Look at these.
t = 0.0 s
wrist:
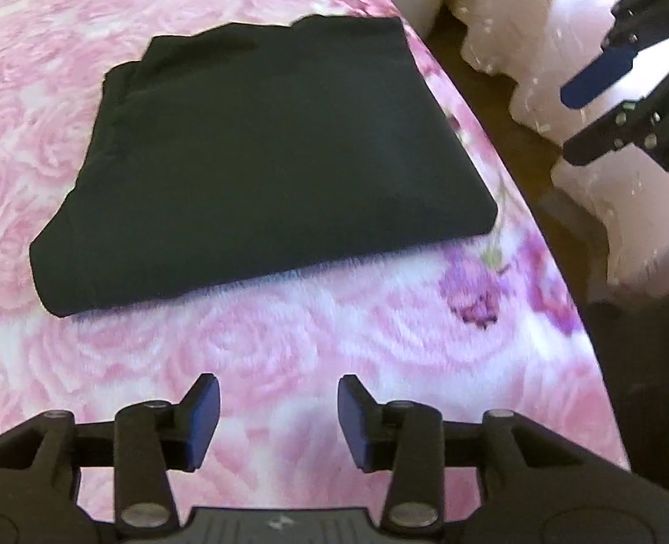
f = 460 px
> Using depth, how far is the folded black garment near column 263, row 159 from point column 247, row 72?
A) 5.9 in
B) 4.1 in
B
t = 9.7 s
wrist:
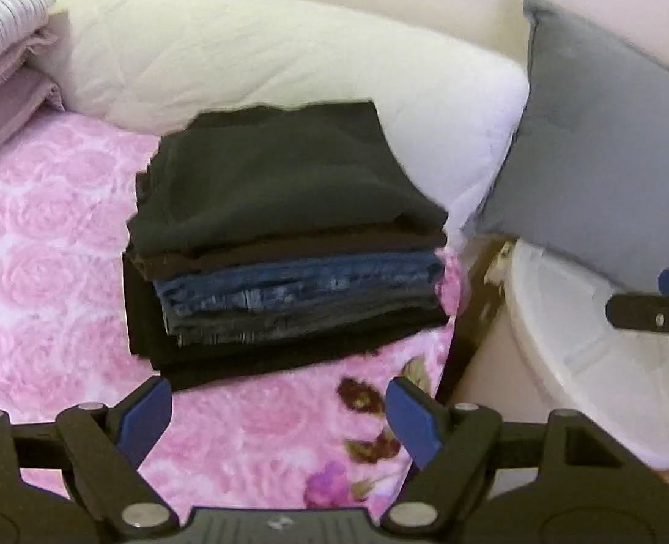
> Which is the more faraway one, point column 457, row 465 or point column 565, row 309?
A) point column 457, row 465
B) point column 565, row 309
B
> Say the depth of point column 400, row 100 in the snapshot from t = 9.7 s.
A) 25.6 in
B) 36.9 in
A
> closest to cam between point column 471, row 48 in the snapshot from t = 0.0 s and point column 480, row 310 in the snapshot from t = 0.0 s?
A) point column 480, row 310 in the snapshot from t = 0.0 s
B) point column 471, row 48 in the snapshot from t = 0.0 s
A
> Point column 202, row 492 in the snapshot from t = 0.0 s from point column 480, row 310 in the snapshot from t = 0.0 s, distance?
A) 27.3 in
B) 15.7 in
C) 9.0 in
C
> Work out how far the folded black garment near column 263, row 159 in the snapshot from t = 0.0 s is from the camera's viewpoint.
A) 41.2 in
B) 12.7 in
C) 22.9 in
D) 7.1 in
B
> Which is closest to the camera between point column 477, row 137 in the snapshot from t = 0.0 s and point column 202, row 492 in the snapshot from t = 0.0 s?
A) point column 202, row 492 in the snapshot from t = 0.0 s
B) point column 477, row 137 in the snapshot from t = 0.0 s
A
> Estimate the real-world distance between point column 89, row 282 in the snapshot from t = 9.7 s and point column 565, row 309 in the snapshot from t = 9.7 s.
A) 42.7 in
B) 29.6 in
B
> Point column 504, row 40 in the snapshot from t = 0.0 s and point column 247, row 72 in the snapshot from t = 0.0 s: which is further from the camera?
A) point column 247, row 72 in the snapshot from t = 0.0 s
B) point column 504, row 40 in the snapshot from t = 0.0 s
B
